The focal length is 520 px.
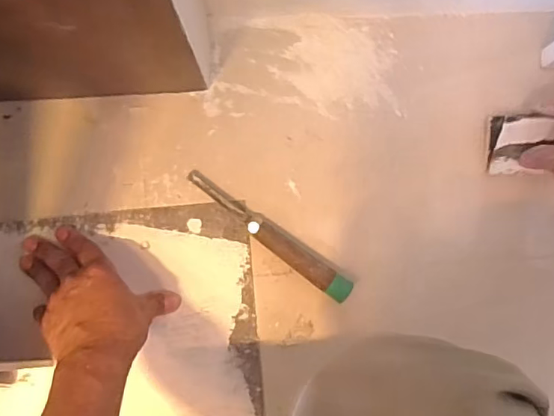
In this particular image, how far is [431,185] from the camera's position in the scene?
552 millimetres

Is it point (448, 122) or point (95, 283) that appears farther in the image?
point (448, 122)

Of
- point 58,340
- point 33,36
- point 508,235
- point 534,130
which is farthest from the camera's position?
point 508,235

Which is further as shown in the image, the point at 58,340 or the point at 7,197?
the point at 7,197

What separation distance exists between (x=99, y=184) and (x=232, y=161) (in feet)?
0.452

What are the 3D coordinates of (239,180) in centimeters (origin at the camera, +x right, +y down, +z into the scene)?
(-3.9, -2.8, 53.8)

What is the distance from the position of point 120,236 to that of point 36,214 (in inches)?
3.47

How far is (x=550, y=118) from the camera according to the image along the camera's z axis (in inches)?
19.81

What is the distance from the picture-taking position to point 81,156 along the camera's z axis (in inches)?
20.81

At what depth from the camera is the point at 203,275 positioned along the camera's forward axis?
0.539 m

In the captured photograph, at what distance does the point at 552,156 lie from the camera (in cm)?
48.2

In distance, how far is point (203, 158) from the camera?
0.537 metres

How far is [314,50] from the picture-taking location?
0.539 meters

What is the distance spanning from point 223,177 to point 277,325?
0.165 m

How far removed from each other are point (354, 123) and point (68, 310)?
1.076ft

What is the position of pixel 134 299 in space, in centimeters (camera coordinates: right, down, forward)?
(-12.6, 8.1, 45.7)

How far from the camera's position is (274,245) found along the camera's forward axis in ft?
1.714

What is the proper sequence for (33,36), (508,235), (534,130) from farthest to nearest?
1. (508,235)
2. (534,130)
3. (33,36)

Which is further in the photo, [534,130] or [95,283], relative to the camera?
[534,130]

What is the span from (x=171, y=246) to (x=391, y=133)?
258mm

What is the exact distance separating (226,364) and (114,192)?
21.2 cm

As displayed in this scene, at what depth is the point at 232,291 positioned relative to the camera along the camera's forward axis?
21.29 inches

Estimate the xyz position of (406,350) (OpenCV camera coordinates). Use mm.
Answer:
(60, 66, 239)
